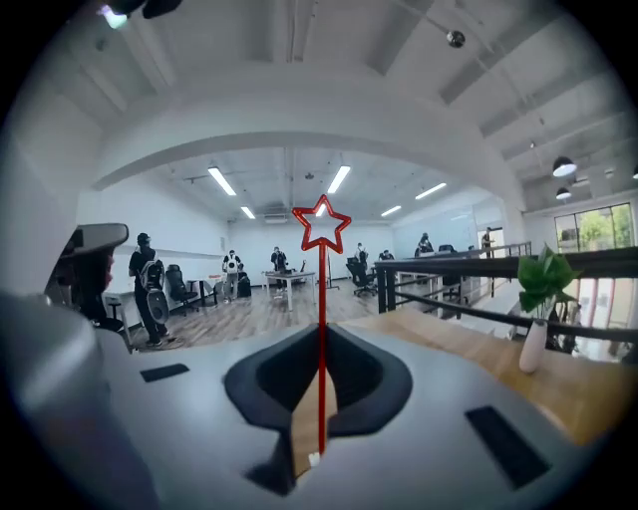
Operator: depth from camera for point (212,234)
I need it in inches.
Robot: About 185.9 in from the camera.
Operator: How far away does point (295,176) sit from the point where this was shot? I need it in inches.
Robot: About 169.0 in.
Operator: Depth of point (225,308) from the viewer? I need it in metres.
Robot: Looks like 3.206 m.
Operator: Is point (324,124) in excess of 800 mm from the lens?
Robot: Yes.
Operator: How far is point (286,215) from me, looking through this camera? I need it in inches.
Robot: Around 248.6 in.
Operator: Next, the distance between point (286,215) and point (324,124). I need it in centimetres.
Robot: Just about 540.5 cm.
